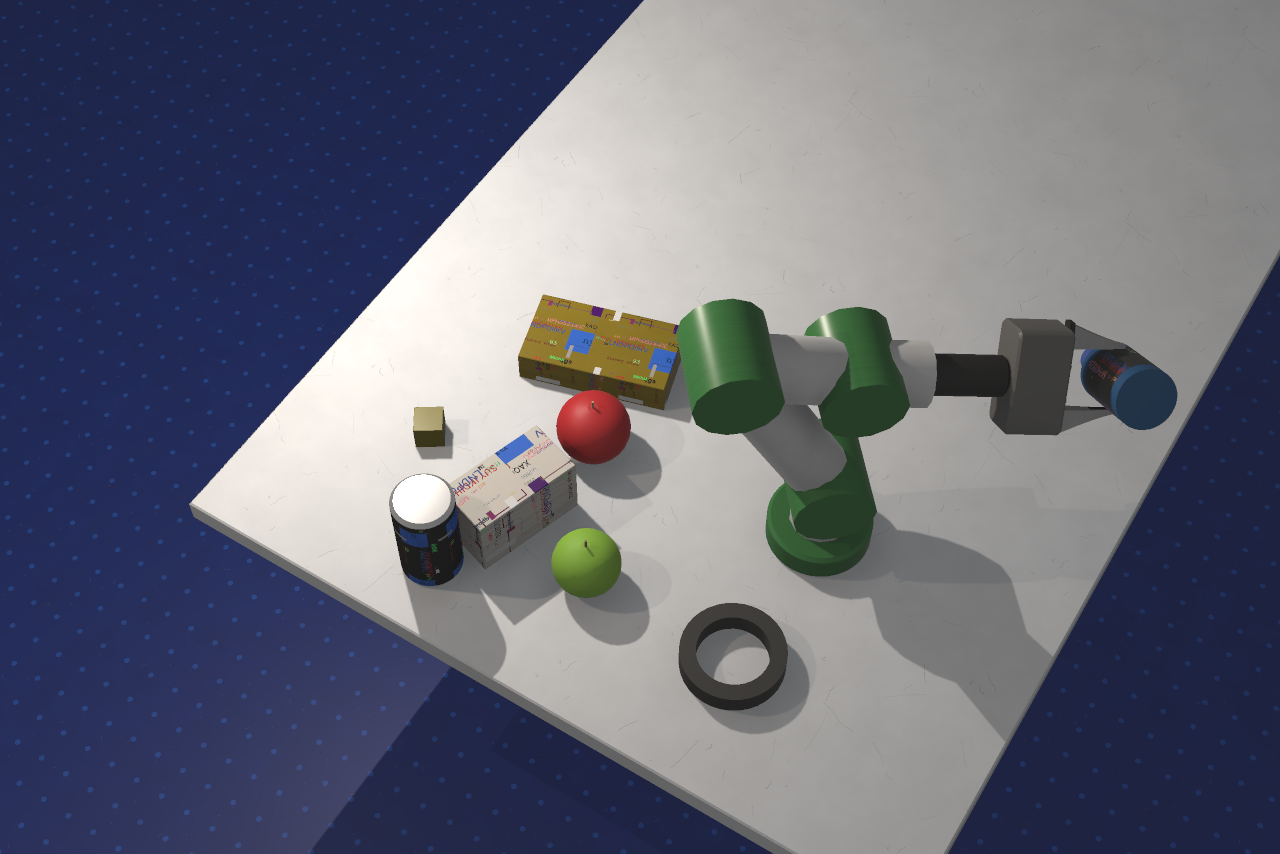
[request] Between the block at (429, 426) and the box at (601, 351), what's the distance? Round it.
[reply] 0.2m
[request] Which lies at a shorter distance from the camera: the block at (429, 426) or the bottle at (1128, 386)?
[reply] The bottle
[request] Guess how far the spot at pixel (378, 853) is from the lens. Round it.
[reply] 2.5m
